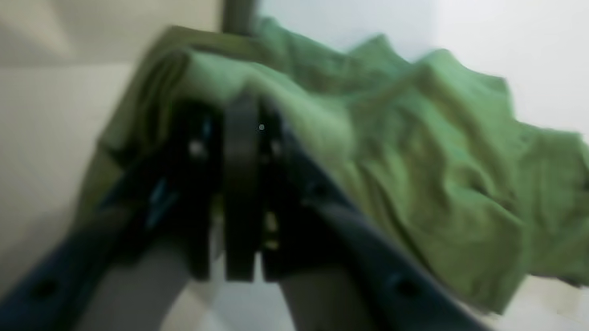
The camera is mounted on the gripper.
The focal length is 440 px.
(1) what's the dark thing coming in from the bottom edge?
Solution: the gripper
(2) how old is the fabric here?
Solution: Can't tell its age from a photo.
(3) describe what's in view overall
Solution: A crumpled green cloth lies across a pale, whitish surface. Dark gripper parts come in from the bottom and cover part of the cloth. The whole image is quite blurry.
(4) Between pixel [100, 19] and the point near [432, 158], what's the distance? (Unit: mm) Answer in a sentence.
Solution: The distance separating pixel [100, 19] and the point near [432, 158] is roughly 338 mm.
